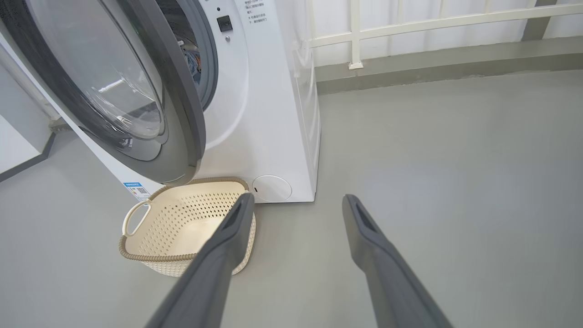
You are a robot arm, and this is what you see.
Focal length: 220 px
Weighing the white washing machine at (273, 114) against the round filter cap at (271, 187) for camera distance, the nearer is the white washing machine.
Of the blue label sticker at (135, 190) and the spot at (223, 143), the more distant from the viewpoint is the blue label sticker at (135, 190).
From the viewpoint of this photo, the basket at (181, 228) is sixty-two centimetres away.
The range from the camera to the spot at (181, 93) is twenty-six centimetres.
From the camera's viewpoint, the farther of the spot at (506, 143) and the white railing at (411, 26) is the white railing at (411, 26).
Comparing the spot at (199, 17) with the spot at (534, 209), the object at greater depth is the spot at (534, 209).
